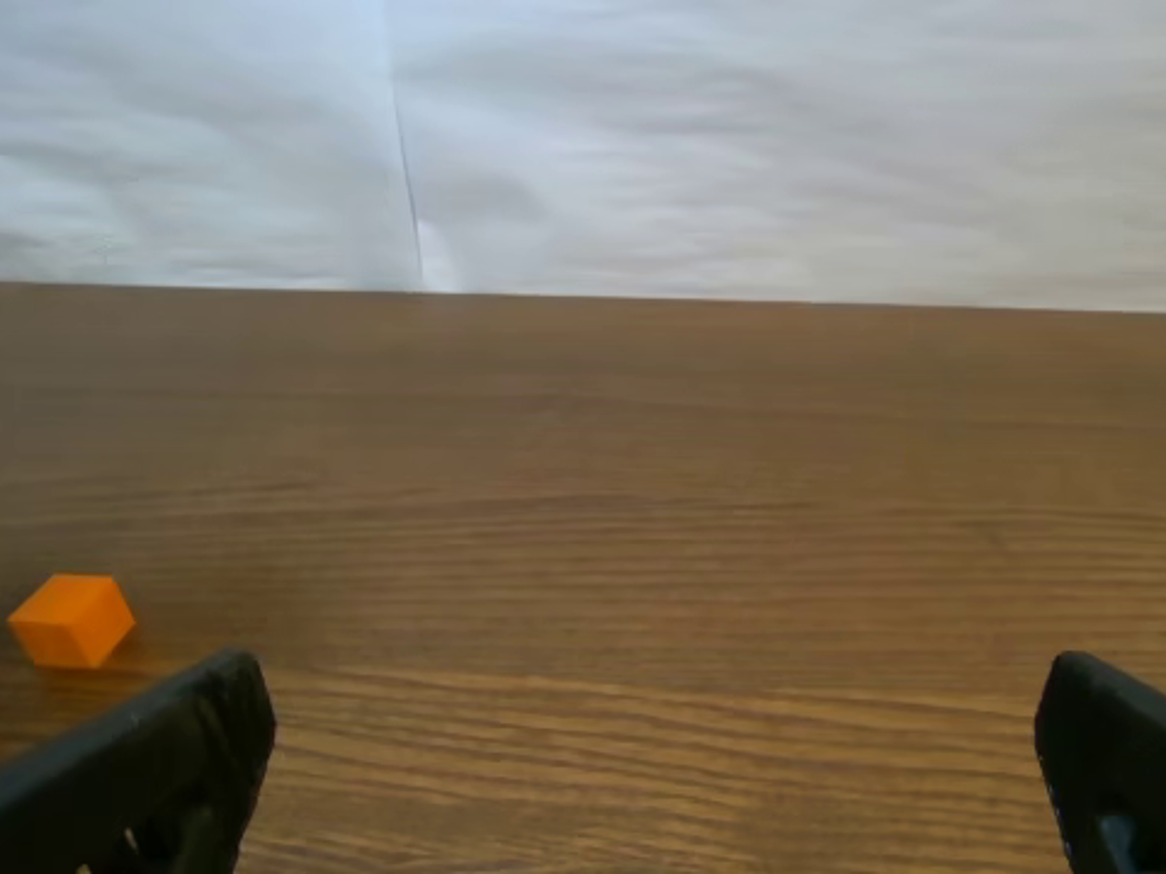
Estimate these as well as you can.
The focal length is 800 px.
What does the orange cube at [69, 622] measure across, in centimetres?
4.4
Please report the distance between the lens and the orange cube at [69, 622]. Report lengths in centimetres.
30.5
